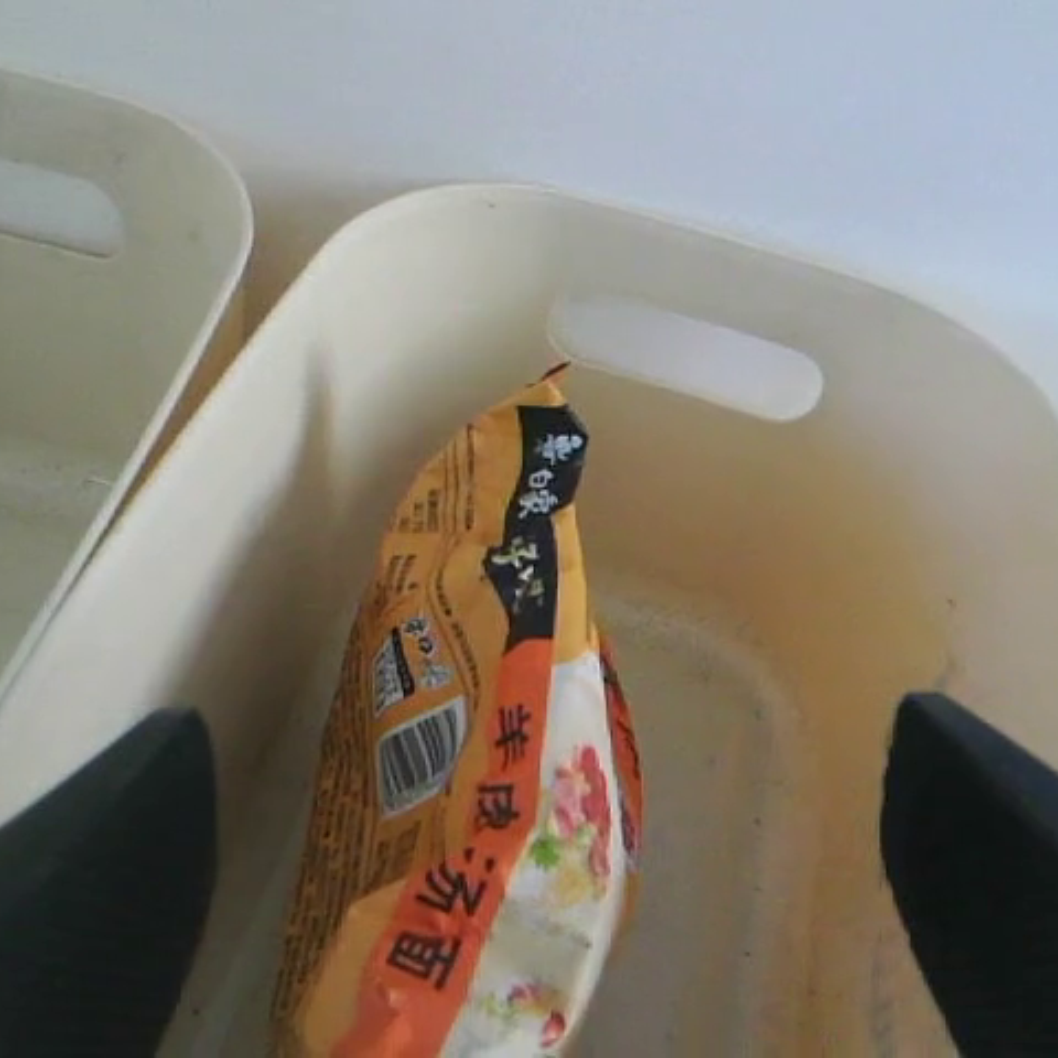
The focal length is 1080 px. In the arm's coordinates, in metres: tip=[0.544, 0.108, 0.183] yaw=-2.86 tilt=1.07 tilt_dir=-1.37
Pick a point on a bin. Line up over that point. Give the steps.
Bin: pixel (812, 552)
Going straight down, the gripper lands at: (483, 964)
Error right in the image ≈ 0.101 m
Error up in the image ≈ 0.147 m
Image right, in the arm's axes = (cos(yaw), sin(yaw)) = (cos(-2.86), sin(-2.86)) = (-0.961, -0.278)
Image up, in the arm's axes = (-sin(yaw), cos(yaw)) = (0.278, -0.961)
Move = error right × image right + error up × image up = 0.101 × (-0.961, -0.278) + 0.147 × (0.278, -0.961) = (-0.056, -0.169) m
Goal = tip + move = (0.544, 0.108) + (-0.056, -0.169) = (0.488, -0.061) m
Length of the move = √((-0.056)² + (-0.169)²) = 0.178 m
Lined up before the move (within 0.02 m)? 0.178 ≥ 0.02, so no
